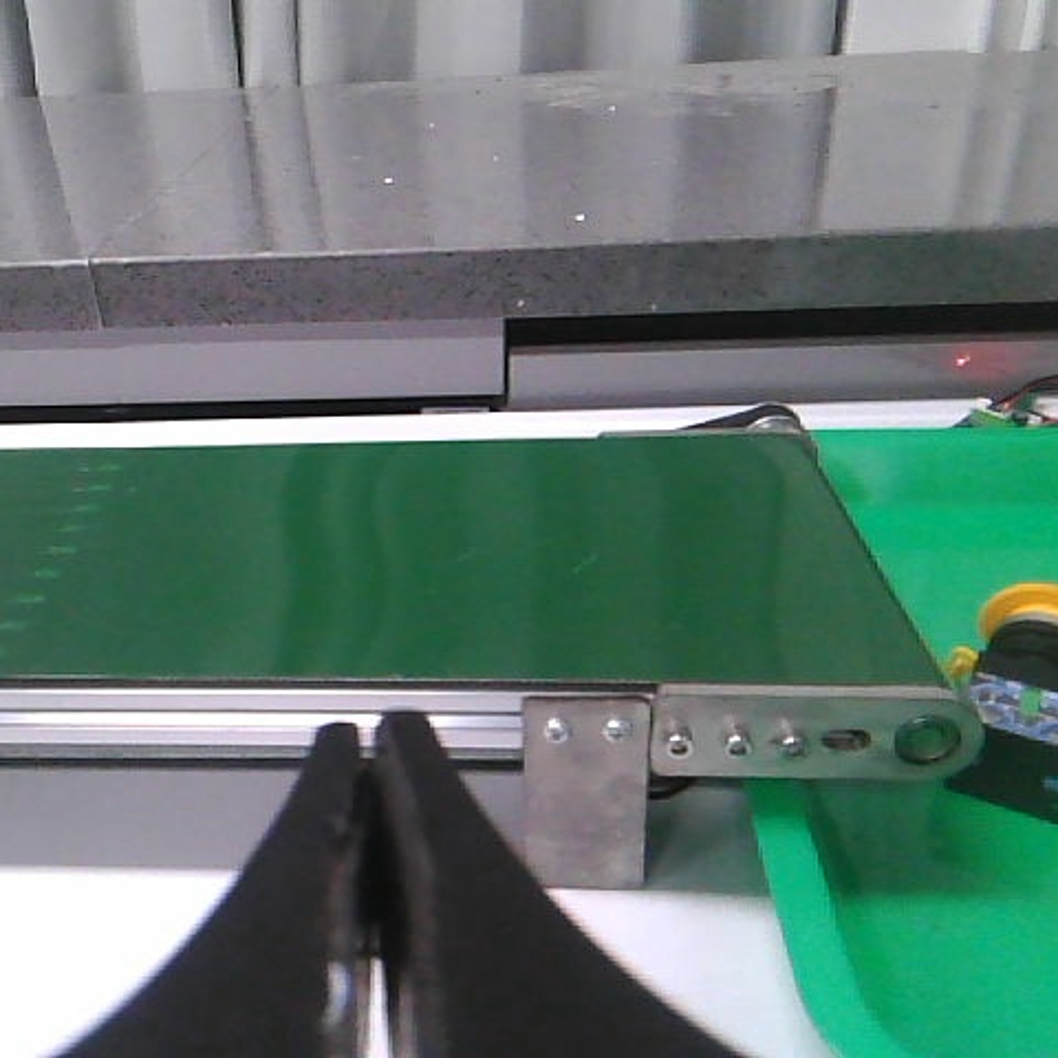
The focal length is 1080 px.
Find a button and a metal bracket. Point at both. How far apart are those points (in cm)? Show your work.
Button: at (1026, 684), depth ≈ 33.2 cm
Metal bracket: at (587, 783), depth ≈ 29.6 cm
Offset in the image plane ≈ 14.2 cm
Depth offset = 33.2 − 29.6 = 3.6 cm
Straight-line distance = √(offset in the image plane² + depth offset²) = √(14.2² + 3.6²) = 14.6 cm
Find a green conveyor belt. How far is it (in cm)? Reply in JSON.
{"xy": [283, 563], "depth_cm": 35.3}
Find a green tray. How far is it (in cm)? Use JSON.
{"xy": [966, 926], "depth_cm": 28.8}
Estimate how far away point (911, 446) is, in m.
0.476
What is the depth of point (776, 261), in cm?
54.3
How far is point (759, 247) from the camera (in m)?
0.541
